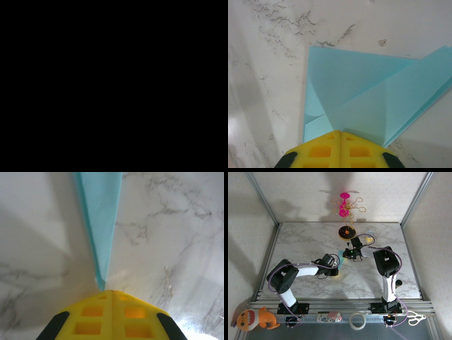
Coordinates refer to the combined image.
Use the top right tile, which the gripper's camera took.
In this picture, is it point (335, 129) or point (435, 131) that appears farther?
point (335, 129)

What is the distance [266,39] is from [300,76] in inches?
2.53

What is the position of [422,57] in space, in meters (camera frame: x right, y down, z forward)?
(0.036, -0.012, 0.059)

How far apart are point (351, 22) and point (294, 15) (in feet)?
0.185

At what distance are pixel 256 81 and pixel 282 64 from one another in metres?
0.068

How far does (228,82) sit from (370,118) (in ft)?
0.912

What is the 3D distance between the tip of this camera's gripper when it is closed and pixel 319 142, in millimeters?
24

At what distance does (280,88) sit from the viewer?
0.136 m

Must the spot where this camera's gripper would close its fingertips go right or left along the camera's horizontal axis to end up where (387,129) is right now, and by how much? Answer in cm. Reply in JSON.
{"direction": "right", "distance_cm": 2.5}

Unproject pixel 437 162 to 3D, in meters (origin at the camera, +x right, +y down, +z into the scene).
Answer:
(0.044, 0.035, 0.061)

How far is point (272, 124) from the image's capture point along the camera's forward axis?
159 mm

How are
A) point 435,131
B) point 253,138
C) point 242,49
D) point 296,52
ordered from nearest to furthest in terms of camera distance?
point 435,131, point 296,52, point 242,49, point 253,138

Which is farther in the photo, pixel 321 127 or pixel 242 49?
pixel 242 49

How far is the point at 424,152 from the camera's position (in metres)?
0.064

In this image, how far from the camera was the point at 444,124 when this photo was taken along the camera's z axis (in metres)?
0.058

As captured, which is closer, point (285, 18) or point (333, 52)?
point (333, 52)

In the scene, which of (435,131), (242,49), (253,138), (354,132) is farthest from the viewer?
(253,138)

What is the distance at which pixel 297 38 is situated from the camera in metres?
0.110

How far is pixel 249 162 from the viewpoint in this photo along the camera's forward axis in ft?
0.778

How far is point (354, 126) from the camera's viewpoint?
0.086 meters

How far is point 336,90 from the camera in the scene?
9.1 centimetres

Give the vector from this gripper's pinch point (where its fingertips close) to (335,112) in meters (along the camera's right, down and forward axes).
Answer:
(-0.004, -0.017, 0.001)

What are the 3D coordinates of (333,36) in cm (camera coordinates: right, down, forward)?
(-0.4, -3.1, 8.8)

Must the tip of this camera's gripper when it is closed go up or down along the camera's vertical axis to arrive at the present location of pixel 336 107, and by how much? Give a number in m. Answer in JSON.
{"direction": "up", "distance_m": 0.021}

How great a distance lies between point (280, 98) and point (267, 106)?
0.108 ft

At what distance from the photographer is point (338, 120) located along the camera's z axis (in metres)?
0.093

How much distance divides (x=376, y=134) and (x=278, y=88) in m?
0.107
